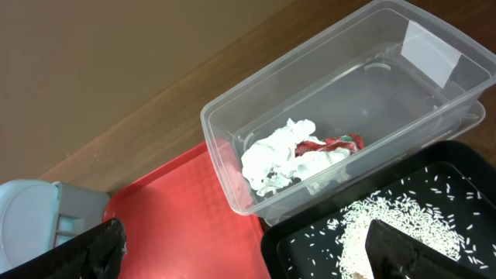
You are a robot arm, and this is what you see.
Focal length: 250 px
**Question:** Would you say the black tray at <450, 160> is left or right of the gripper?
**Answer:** right

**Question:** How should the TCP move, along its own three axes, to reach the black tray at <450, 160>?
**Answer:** right by 25.1 cm, down by 7.9 cm, forward by 19.8 cm

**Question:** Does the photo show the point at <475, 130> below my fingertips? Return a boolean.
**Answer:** false

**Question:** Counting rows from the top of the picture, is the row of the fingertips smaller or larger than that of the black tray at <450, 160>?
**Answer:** larger

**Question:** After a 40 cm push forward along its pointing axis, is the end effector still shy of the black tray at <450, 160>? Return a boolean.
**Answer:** false

